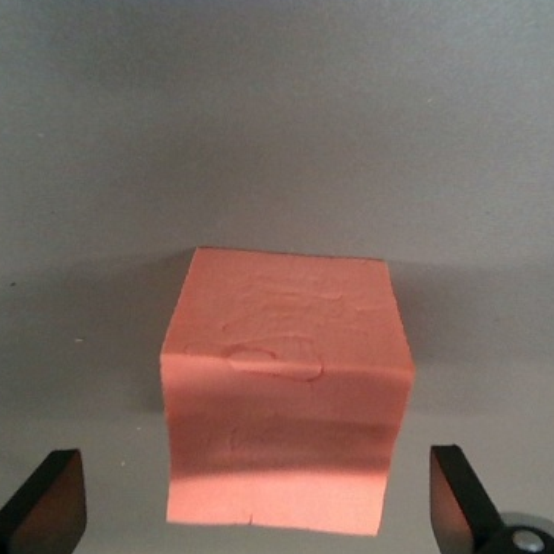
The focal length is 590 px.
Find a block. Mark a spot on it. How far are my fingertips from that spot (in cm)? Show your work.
Where the fingertips would meet: pixel (258, 461), depth ≈ 16.4 cm
Block: pixel (288, 373), depth ≈ 14.3 cm
Forward = object depth − fingertip depth = 14.3 − 16.4 = -2.1 cm
Right of the fingertips ≈ 0.9 cm
Down from the fingertips ≈ -2.9 cm
Total distance = √(forward² + right² + down²) = √((-2.1)² + 0.9² + (-2.9)²) = 3.7 cm
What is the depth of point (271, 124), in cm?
17.6
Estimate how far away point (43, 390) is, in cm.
22.5
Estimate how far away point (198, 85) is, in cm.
17.2
